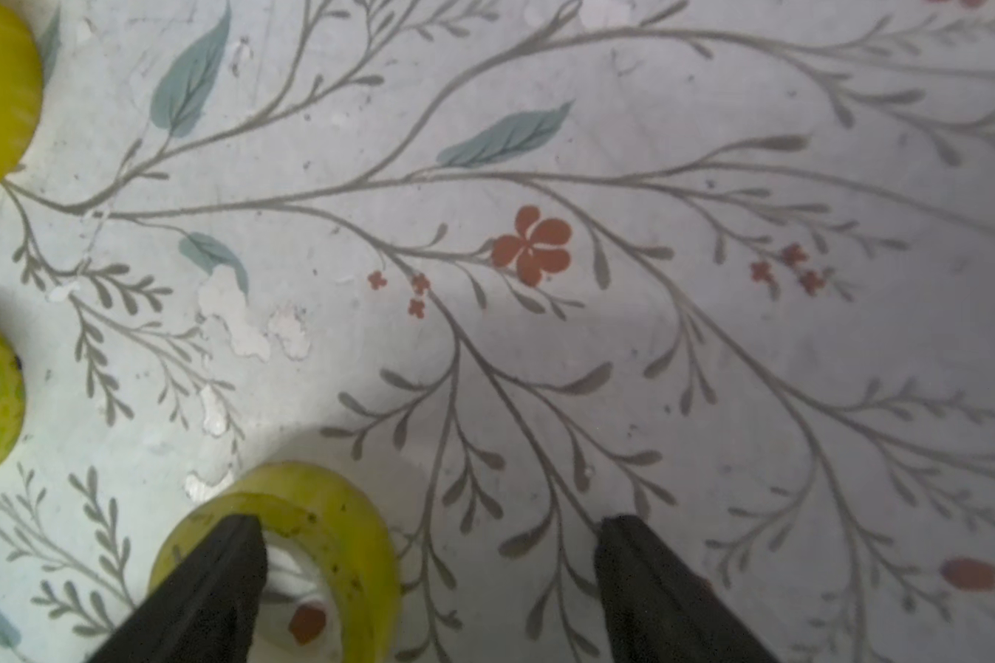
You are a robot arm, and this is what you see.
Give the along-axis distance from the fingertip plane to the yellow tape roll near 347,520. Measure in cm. 0.6 centimetres.
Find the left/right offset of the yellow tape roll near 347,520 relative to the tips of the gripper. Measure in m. Left 0.017 metres.
